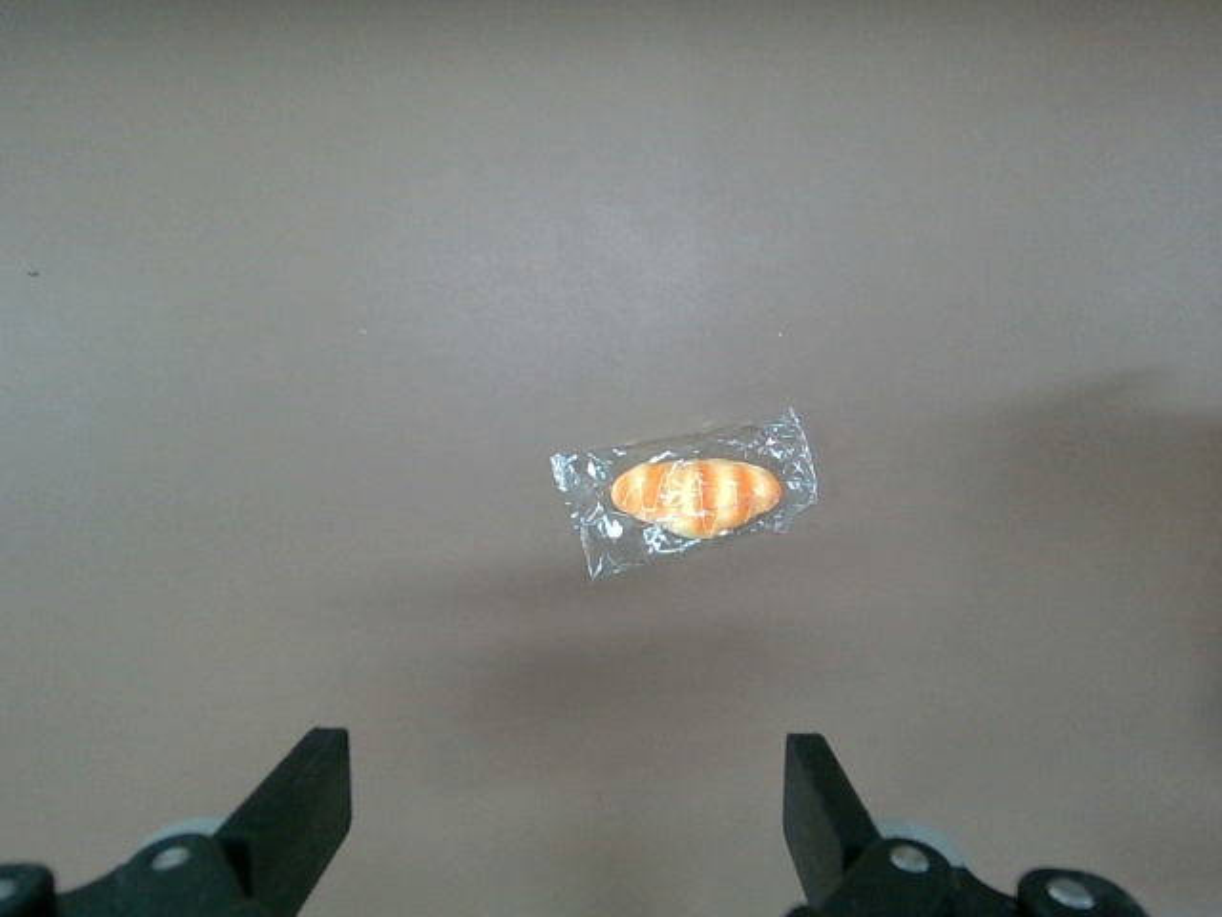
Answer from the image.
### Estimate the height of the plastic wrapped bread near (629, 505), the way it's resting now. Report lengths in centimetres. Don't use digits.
two centimetres

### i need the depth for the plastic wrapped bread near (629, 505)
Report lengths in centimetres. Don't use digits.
fifty-nine centimetres

